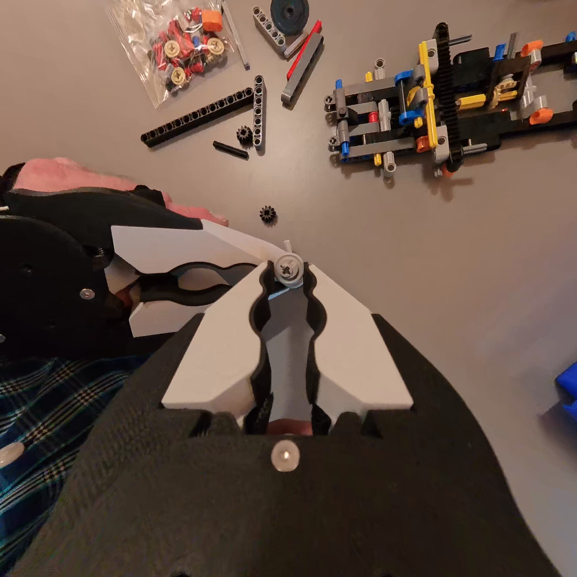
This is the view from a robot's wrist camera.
true distance the spot at pixel x=301, y=325 to the grey pulley at x=288, y=271: 7.2 cm
true distance the spot at pixel x=438, y=7 to the spot at pixel x=107, y=260: 29.0 cm
true distance the spot at pixel x=508, y=137 to the spot at pixel x=377, y=353: 21.3 cm
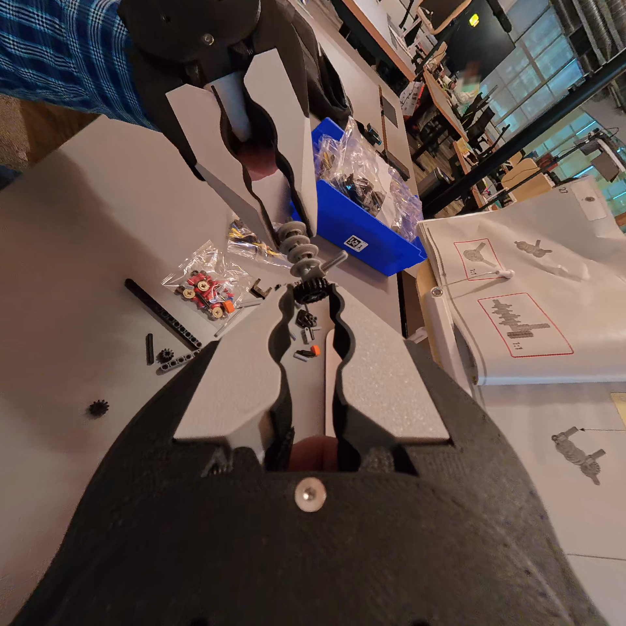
true distance the open instruction booklet at x=528, y=288 to the black gear at x=309, y=290: 28.3 cm
true distance the spot at pixel x=217, y=261 to the spot at pixel x=617, y=608: 46.1 cm
true distance the long black beam at x=162, y=315 to the blue bin at x=359, y=220: 35.1 cm
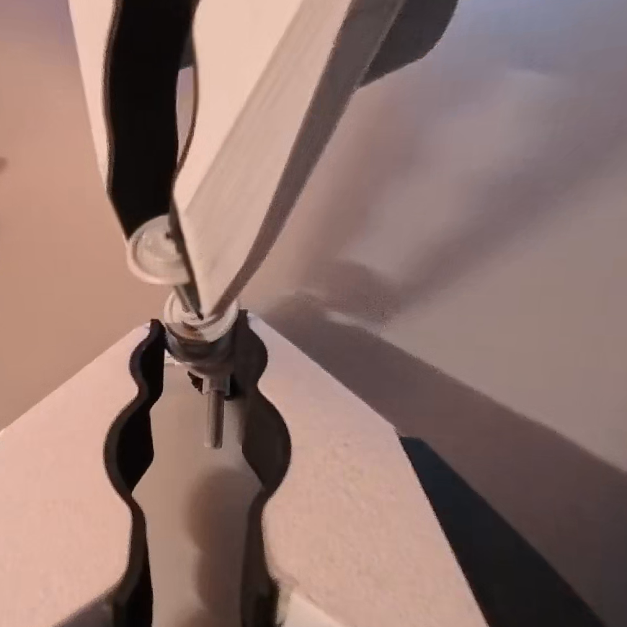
true distance the disc at x=154, y=252 to the spot at pixel x=173, y=550: 8.4 cm
true distance the spot at pixel x=370, y=585 to the thin grey axle at x=212, y=405: 8.5 cm
true distance the spot at pixel x=396, y=365 to the spot at pixel x=32, y=369: 11.3 cm
